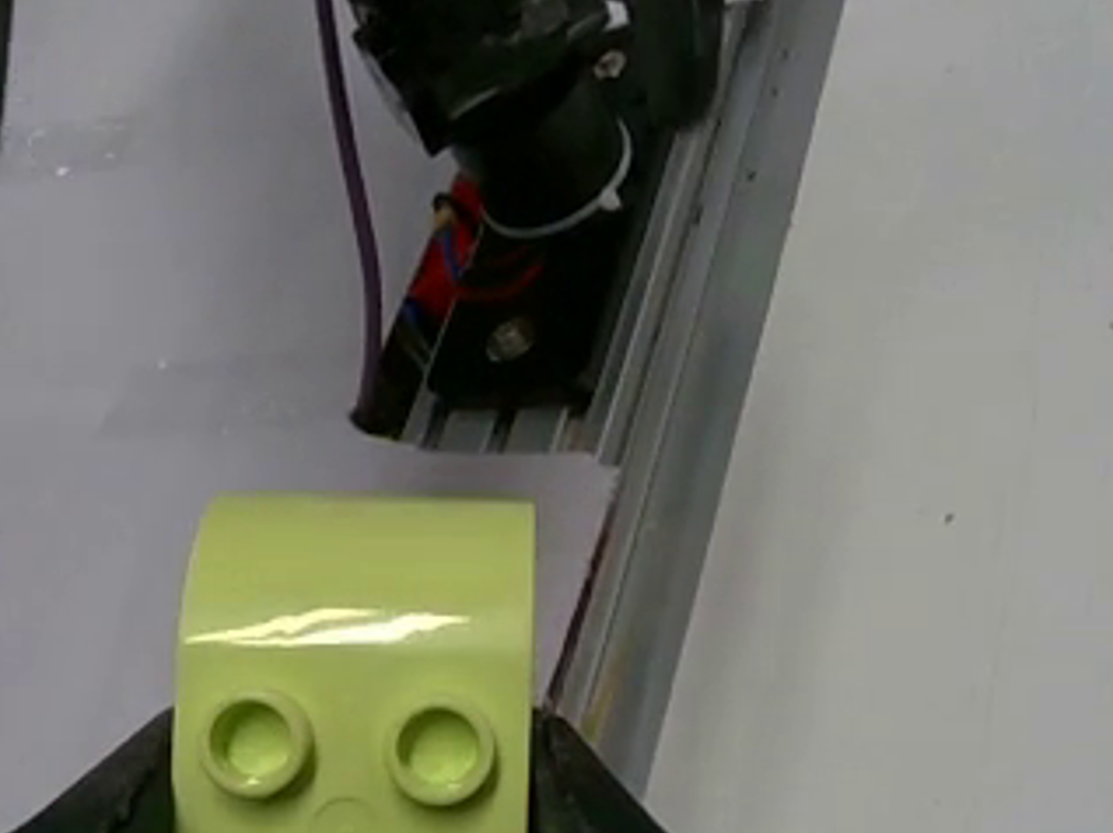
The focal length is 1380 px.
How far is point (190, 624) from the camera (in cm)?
12.1
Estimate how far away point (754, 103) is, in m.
0.55
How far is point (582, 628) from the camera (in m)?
0.46
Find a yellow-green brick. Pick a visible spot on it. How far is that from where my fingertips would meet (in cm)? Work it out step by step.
Where the fingertips would meet: at (366, 748), depth: about 14.9 cm
Yellow-green brick: at (355, 652), depth: about 11.9 cm
Ahead = object depth - fingertip depth = 11.9 - 14.9 = -3.0 cm
Right of the fingertips: about 0.0 cm
Down from the fingertips: about -1.2 cm
Total distance = sqrt(ahead^2 + right^2 + down^2) = sqrt((-3.0)^2 + 0.0^2 + (-1.2)^2) = 3.2 cm
